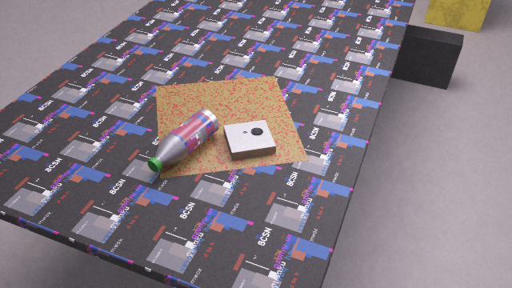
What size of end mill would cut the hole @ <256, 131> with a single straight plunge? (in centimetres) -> 3
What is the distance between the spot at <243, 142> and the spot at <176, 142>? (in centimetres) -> 16
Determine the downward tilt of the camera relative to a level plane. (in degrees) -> 42
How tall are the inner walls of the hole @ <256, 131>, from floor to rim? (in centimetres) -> 2
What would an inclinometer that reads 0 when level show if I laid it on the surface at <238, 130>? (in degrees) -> 0
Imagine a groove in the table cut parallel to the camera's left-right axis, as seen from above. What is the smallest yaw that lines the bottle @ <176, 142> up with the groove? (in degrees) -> 56
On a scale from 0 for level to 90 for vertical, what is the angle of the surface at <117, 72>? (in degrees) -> 0
